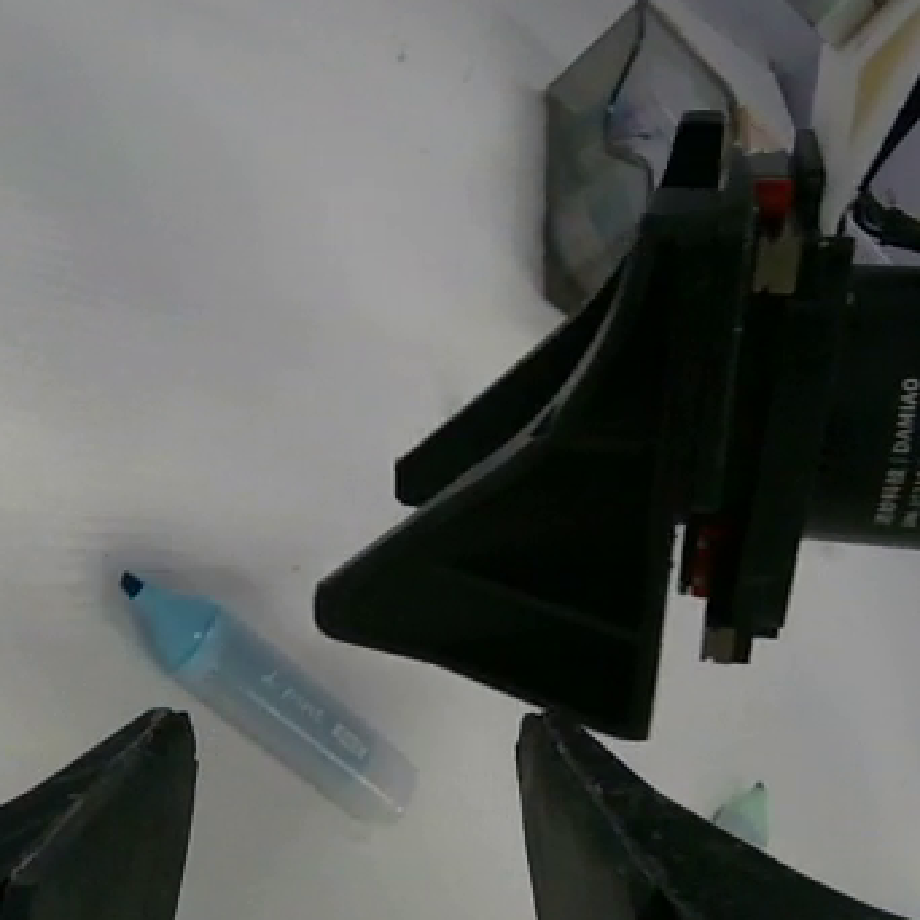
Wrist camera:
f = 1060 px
To reach the mint marker at pixel [192, 638], the hand has to go left.
Moving straight along its axis, the tool tip reaches the level of the mint marker at pixel [192, 638] after 0.09 m.
